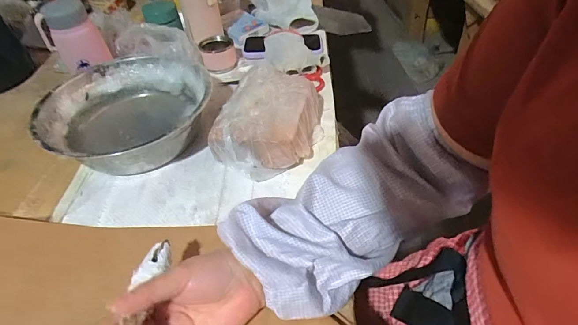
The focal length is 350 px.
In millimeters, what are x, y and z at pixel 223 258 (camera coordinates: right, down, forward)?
(-56, 83, 305)

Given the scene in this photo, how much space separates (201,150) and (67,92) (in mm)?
230

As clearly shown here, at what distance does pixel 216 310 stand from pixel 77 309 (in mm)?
149

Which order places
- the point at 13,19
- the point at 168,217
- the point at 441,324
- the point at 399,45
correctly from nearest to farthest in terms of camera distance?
the point at 441,324 → the point at 168,217 → the point at 13,19 → the point at 399,45

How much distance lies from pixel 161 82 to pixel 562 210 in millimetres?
544

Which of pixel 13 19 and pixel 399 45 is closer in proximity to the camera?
pixel 13 19

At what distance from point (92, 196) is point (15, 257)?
106 millimetres

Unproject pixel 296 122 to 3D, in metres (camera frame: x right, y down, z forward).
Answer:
(0.009, -0.050, 0.446)

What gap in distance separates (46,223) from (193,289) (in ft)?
0.802

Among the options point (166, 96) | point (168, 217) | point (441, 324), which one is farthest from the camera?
point (166, 96)

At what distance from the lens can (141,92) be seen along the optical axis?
570 millimetres

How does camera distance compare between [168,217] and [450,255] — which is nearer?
[450,255]

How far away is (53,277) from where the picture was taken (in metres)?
0.363

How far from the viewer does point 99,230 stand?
0.418 m

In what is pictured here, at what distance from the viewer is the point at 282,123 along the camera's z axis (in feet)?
1.468

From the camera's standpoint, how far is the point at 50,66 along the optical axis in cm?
69.5

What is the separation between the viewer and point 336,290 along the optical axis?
1.041ft

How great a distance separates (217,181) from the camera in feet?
1.498

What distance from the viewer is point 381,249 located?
1.092 ft

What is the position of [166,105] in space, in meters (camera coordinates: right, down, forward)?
(-0.191, -0.089, 0.549)

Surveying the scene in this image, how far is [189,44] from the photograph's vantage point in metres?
0.622

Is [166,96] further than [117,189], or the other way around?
[166,96]

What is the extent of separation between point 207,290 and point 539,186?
0.242 meters
